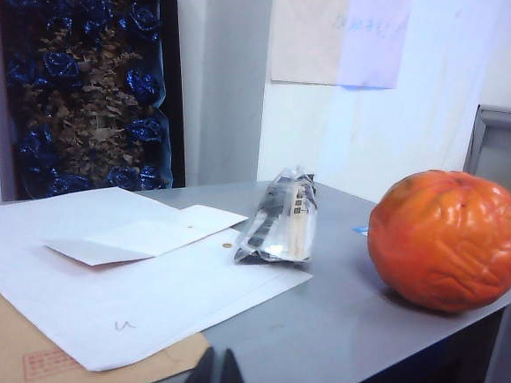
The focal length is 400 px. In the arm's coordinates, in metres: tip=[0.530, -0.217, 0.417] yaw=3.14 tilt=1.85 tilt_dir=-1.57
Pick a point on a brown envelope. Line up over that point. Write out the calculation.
Brown envelope: at (20, 353)
Where the gripper would land: below the picture
Offset right in the picture ≈ -0.078 m
Offset up in the picture ≈ 0.050 m
Picture right, in the arm's axes = (cos(yaw), sin(yaw)) = (cos(3.14), sin(3.14)) = (-1.000, 0.002)
Picture up, in the arm's axes = (-sin(yaw), cos(yaw)) = (-0.002, -1.000)
Move = offset right × picture right + offset up × picture up = -0.078 × (-1.000, 0.002) + 0.050 × (-0.002, -1.000) = (0.078, -0.050) m
New position = tip + move = (0.530, -0.217) + (0.078, -0.050) = (0.608, -0.267) m
Length of the move = √(0.078² + (-0.050)²) = 0.093 m
Lined up before the move (within 0.02 m)? 0.093 ≥ 0.02, so no
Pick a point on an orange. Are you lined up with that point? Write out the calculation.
Orange: at (447, 240)
Where the gripper would land: below the picture
Offset right in the picture ≈ 0.098 m
Offset up in the picture ≈ 0.094 m
Picture right, in the arm's axes = (cos(yaw), sin(yaw)) = (cos(3.14), sin(3.14)) = (-1.000, 0.002)
Picture up, in the arm's axes = (-sin(yaw), cos(yaw)) = (-0.002, -1.000)
Move = offset right × picture right + offset up × picture up = 0.098 × (-1.000, 0.002) + 0.094 × (-0.002, -1.000) = (-0.098, -0.094) m
New position = tip + move = (0.530, -0.217) + (-0.098, -0.094) = (0.432, -0.311) m
Length of the move = √((-0.098)² + (-0.094)²) = 0.136 m
Lined up (within 0.02 m)? 0.136 ≥ 0.02, so no
